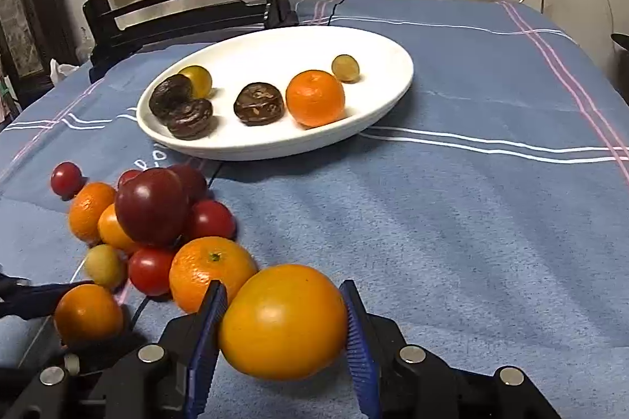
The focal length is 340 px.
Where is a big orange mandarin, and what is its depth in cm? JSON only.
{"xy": [316, 99], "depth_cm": 23.8}
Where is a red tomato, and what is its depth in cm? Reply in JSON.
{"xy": [149, 264], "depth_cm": 16.7}
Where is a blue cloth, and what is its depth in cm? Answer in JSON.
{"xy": [486, 219], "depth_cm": 17.4}
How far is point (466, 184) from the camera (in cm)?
19.7
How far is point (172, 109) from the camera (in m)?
0.282
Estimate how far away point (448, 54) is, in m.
0.344
